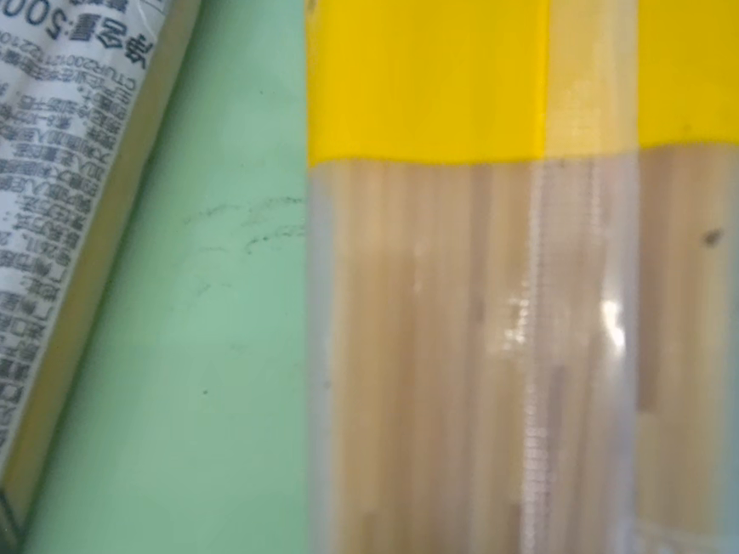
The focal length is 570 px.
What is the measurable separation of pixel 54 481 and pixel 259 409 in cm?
4.3

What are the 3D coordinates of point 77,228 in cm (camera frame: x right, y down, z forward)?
(-6.0, -1.0, 13.9)

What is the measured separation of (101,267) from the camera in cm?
14.7

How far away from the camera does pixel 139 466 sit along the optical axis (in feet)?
0.44

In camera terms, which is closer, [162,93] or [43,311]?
[43,311]

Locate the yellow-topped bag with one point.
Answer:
(546, 333)

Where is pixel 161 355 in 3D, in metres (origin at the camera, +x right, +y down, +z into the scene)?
(-0.045, 0.017, 0.143)

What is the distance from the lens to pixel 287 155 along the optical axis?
16.0 cm

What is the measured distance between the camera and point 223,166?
0.535ft

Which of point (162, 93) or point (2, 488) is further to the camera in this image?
point (162, 93)

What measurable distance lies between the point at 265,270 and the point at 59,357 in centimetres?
4.5

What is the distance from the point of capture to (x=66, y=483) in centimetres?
13.5

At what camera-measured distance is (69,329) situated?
138mm

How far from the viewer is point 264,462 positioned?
0.422ft

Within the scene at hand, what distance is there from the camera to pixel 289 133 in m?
0.16

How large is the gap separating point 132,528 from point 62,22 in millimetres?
110

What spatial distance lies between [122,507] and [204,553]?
0.79 inches
